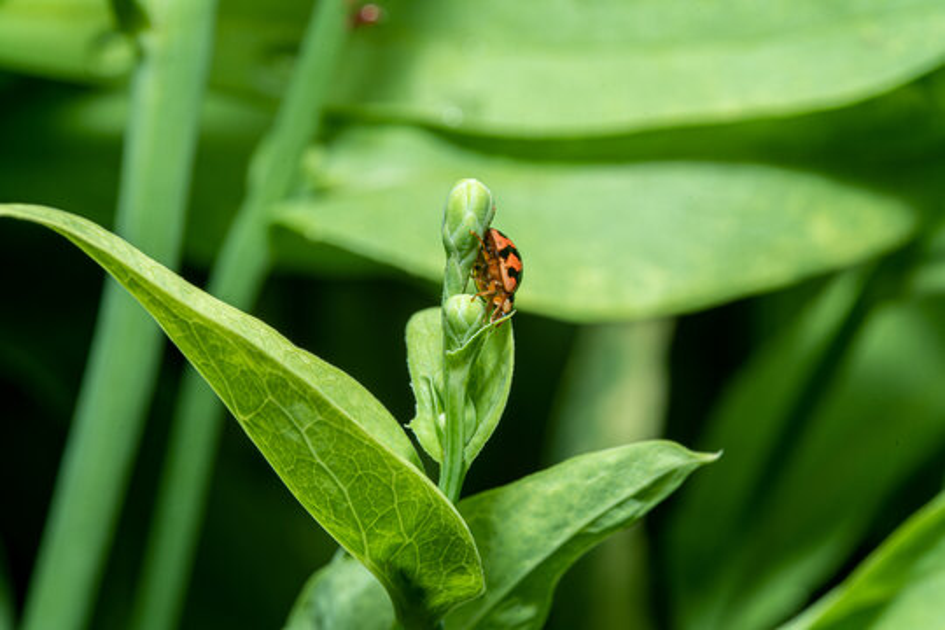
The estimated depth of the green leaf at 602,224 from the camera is 13.9 cm.
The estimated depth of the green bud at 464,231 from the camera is 8.2 cm.
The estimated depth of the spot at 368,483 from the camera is 8.4 cm.
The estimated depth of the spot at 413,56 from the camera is 14.9 cm.
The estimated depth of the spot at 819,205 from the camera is 14.0 cm.
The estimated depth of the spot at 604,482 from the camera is 8.8 cm.
